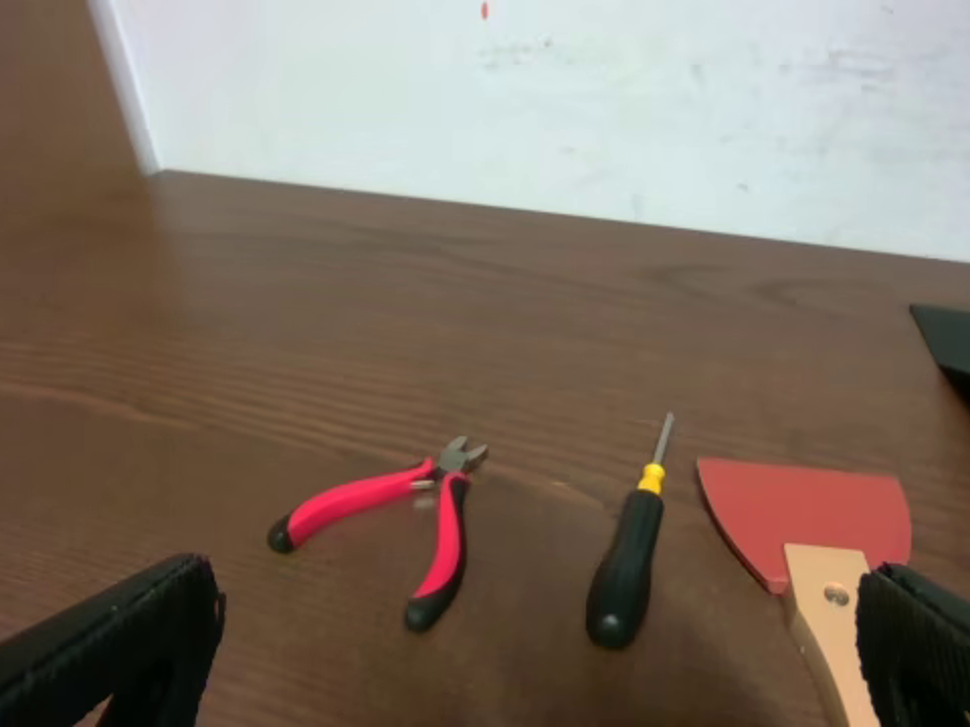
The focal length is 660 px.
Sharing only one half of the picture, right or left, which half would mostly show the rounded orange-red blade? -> right
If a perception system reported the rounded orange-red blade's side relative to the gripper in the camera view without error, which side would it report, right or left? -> right
